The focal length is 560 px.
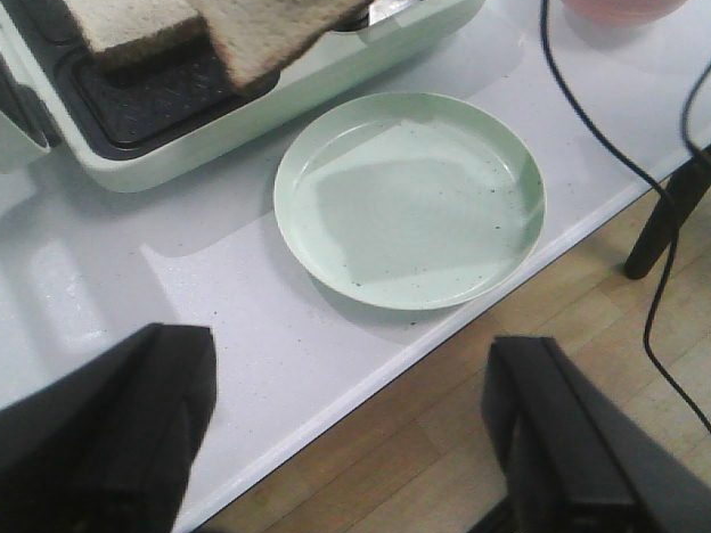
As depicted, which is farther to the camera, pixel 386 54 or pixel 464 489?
pixel 464 489

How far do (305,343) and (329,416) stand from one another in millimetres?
46

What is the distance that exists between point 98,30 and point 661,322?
118.2 cm

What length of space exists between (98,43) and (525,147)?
0.996 feet

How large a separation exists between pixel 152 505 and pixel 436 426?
1.065 metres

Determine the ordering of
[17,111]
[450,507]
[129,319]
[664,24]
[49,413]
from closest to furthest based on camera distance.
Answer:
[49,413] < [17,111] < [129,319] < [664,24] < [450,507]

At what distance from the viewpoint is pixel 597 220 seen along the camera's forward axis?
0.389m

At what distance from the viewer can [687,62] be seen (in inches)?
18.20

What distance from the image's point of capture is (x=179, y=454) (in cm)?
9.1

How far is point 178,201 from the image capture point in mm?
404

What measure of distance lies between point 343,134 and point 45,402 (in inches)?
14.35

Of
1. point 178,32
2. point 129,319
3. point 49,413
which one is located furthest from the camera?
point 178,32

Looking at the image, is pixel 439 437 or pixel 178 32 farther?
pixel 439 437

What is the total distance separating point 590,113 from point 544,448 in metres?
0.416

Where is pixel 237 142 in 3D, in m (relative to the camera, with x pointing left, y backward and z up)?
(0.083, -0.389, 0.087)

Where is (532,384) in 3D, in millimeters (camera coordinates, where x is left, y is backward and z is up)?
(-29, -94, -19)

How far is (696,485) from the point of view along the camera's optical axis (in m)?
0.073

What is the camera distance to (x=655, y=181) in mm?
402

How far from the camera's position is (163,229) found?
15.47 inches

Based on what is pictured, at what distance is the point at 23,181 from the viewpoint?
41.6 centimetres

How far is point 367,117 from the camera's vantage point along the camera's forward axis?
427 millimetres

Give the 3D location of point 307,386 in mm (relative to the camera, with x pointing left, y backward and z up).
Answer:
(29, -335, -71)

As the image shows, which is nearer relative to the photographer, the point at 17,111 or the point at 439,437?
the point at 17,111
